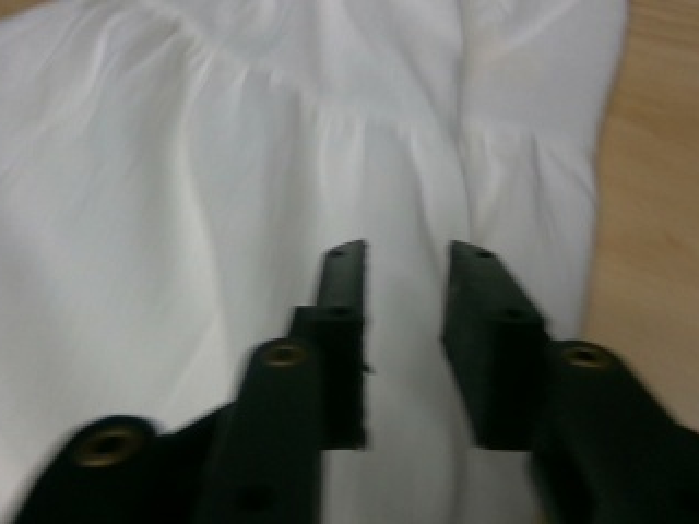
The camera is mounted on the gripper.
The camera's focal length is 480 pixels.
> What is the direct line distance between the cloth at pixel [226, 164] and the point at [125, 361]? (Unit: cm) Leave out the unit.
8.5
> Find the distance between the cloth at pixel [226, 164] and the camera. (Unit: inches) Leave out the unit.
7.7
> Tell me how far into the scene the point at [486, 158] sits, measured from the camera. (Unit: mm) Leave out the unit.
195
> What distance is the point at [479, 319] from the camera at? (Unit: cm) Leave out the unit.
7.7
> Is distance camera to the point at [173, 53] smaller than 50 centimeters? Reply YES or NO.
YES
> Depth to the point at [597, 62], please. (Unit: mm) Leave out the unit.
217
